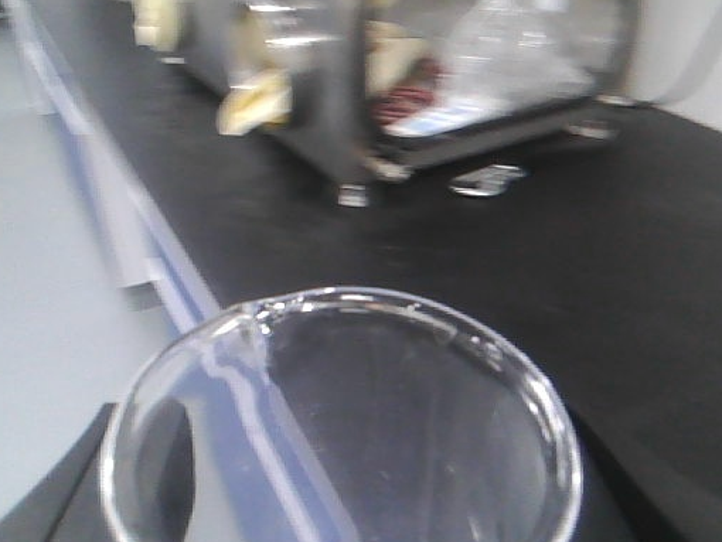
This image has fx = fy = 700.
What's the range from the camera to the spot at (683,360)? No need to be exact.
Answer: ~23 in
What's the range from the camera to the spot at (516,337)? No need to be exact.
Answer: ~24 in
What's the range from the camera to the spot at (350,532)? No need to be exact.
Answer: ~5 in
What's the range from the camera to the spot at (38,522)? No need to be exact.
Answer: ~3 in
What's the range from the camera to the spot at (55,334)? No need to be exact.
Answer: ~72 in
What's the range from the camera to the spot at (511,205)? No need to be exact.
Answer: ~32 in
